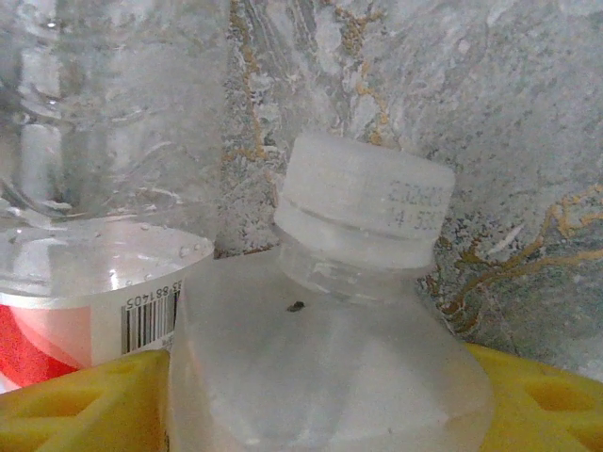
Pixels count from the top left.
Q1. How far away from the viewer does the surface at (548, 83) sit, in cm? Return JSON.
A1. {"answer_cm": 8.3}

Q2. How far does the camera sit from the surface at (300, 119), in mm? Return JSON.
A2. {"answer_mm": 109}

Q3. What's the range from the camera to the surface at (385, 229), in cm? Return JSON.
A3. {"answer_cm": 7.4}

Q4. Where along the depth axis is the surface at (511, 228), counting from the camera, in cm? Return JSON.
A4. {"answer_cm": 9.1}

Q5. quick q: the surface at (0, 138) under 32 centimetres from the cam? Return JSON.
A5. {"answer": true}

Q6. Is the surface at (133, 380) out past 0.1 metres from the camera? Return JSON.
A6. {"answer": false}

